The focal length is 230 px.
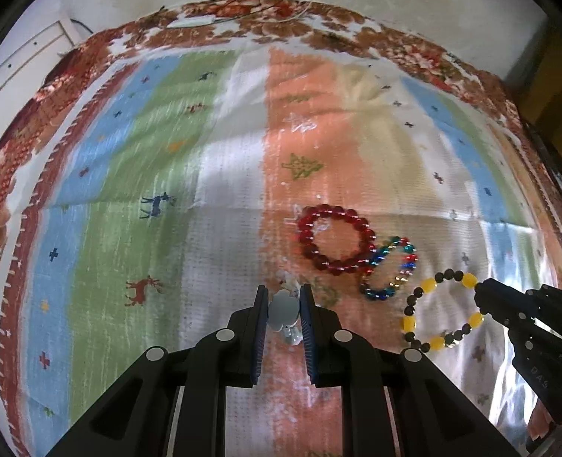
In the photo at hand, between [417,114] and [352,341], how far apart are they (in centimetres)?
42.4

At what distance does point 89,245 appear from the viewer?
0.165 meters

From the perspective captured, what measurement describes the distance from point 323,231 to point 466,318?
0.625ft

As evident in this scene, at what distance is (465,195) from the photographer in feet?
0.816

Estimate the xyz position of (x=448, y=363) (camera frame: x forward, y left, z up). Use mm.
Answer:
(151, -165, -131)

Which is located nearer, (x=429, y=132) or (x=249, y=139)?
(x=249, y=139)

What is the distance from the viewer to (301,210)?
21.1cm

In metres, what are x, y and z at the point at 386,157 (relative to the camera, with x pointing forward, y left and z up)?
(0.258, -0.132, 0.090)

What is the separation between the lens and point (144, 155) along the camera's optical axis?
0.220 m

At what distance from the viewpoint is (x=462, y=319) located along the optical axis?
173 mm

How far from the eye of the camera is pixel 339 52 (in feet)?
1.371

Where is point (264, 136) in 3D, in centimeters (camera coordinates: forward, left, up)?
(24.8, 1.8, 10.5)

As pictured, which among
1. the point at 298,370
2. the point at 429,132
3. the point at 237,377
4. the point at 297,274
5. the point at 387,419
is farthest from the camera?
the point at 429,132

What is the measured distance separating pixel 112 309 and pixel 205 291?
8.7 cm

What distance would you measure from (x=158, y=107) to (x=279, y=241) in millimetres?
264

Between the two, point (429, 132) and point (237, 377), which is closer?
point (237, 377)

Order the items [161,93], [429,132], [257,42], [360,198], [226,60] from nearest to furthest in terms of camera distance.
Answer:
[360,198] < [161,93] < [429,132] < [226,60] < [257,42]

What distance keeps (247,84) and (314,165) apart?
0.615 ft

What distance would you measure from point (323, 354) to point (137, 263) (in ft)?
0.551

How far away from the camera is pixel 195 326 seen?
0.151 metres

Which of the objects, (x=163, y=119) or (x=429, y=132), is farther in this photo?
(x=429, y=132)

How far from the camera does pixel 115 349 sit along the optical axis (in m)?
0.130

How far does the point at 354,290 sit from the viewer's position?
18.1 cm
